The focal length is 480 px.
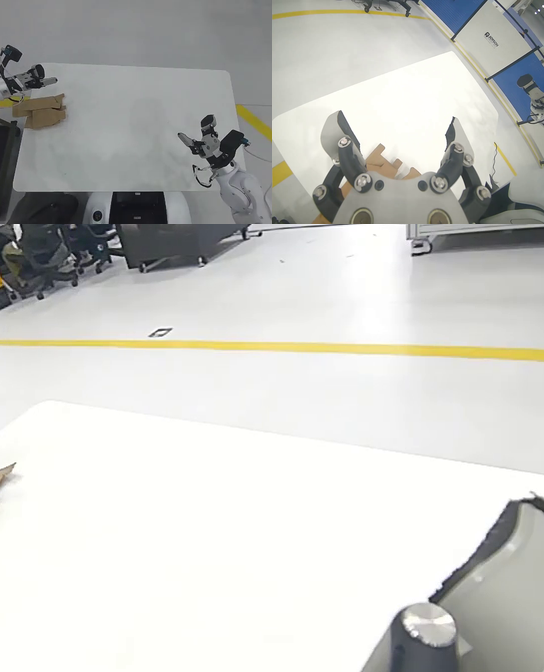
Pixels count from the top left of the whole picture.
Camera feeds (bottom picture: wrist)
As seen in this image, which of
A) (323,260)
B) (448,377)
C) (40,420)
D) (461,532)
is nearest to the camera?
(461,532)

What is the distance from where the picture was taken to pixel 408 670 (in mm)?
73

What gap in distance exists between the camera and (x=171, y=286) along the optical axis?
12.229 ft

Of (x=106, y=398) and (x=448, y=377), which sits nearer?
(x=448, y=377)

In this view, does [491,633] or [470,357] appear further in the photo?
[470,357]

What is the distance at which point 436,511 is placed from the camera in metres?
0.469

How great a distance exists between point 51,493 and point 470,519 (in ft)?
1.604

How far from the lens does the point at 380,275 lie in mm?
2970

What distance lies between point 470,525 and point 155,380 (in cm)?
217.0

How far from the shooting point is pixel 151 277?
4.052m

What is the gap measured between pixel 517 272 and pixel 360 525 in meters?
2.570

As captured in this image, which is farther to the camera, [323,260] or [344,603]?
[323,260]

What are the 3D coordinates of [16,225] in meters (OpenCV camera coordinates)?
(-2.208, -1.937, 3.865)

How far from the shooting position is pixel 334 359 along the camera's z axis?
222.3cm

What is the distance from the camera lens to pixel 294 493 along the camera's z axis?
519mm

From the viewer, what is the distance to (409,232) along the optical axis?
2798 mm

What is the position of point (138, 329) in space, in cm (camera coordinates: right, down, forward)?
(-90.7, -78.2, 309.7)

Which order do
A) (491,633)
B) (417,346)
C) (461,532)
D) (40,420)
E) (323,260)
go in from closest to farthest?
1. (491,633)
2. (461,532)
3. (40,420)
4. (417,346)
5. (323,260)

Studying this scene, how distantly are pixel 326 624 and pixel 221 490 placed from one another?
20.9 centimetres

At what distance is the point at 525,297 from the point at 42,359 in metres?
2.735

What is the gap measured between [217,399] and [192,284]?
1886 millimetres

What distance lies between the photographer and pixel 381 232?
360.5 centimetres

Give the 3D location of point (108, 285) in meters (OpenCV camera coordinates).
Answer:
(-1.489, -1.455, 4.157)
